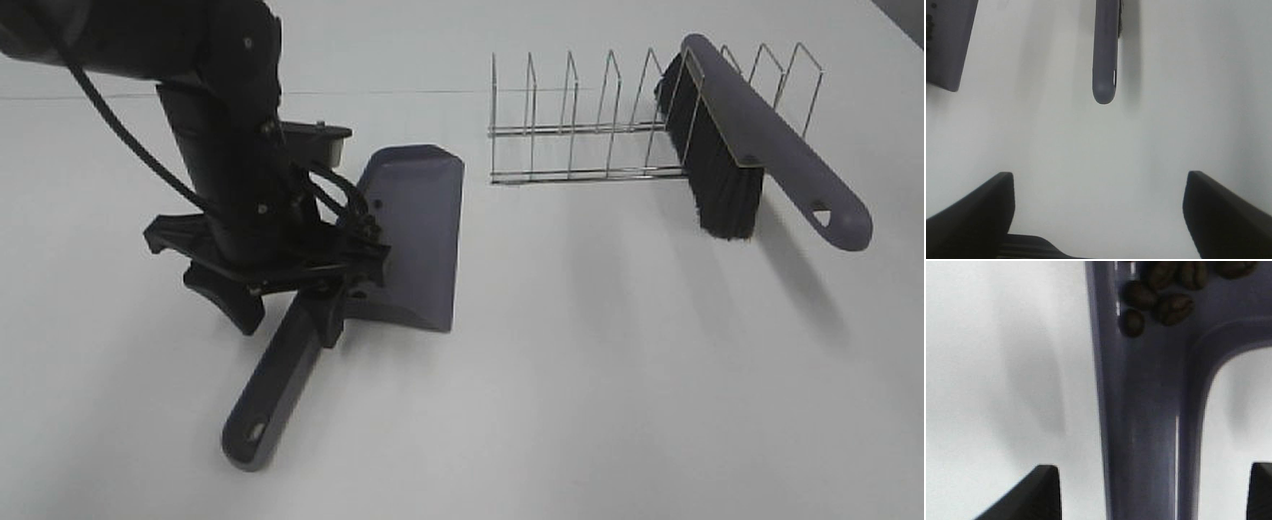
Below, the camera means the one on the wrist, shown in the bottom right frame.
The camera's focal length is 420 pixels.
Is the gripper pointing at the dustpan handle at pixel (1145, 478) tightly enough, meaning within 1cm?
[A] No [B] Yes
[A]
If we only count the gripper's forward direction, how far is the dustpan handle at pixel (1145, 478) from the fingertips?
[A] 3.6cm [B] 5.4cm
[B]
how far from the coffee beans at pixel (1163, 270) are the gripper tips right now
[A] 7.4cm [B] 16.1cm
[A]
